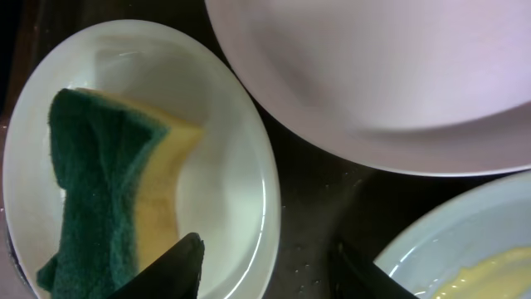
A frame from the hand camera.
Seen from the gripper's frame, the fingertips reach the green-and-yellow sponge at (122,144) by moving 7 cm to the left, 2 cm up and 4 cm forward.
